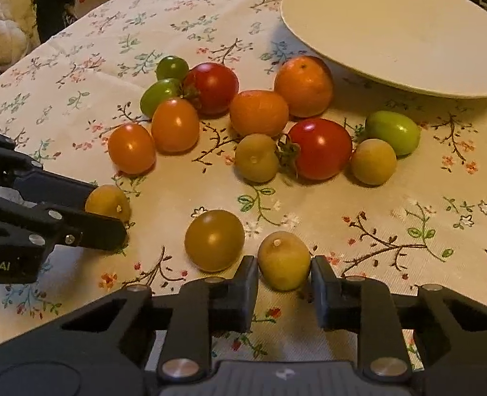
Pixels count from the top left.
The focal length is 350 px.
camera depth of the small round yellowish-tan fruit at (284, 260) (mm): 140
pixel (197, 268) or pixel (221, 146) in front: pixel (197, 268)
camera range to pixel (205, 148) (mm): 231
